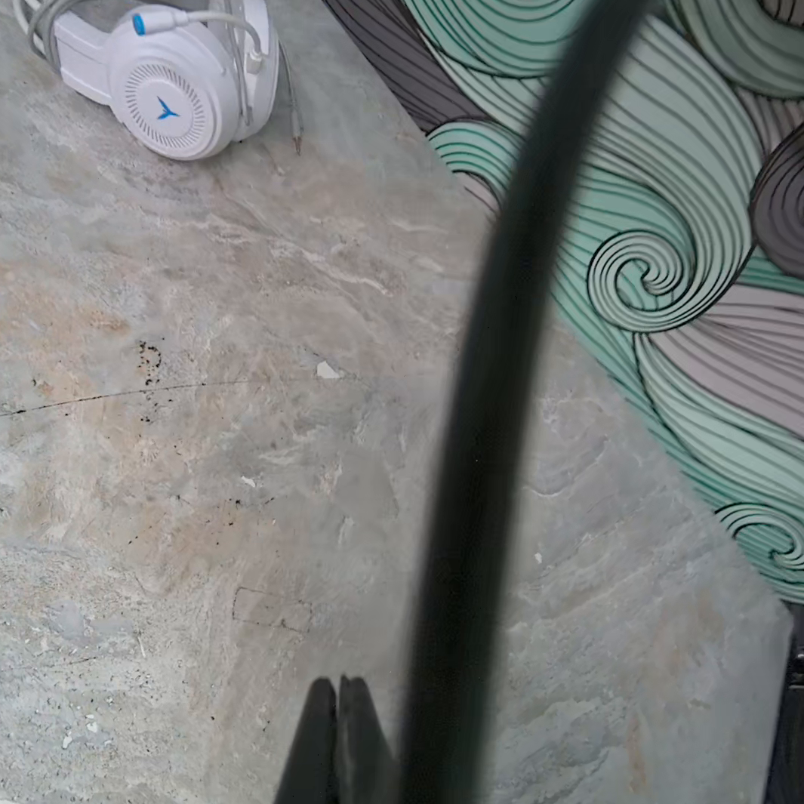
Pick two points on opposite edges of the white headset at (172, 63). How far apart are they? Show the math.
Physical size ≈ 17.6 cm
Opposite edges: (49, 63), (287, 63)
Apparent size = 287 - 49 = 238 px
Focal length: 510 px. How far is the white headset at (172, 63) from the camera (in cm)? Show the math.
Distance = focal length × physical size / apparent size = 510 × 17.6 / 238 = 37.7 cm
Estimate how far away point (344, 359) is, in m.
0.437
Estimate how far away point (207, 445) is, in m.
0.359
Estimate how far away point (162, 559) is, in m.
0.323
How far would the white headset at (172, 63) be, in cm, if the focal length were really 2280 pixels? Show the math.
Distance = focal length × physical size / apparent size = 2280 × 17.6 / 238 = 168.6 cm
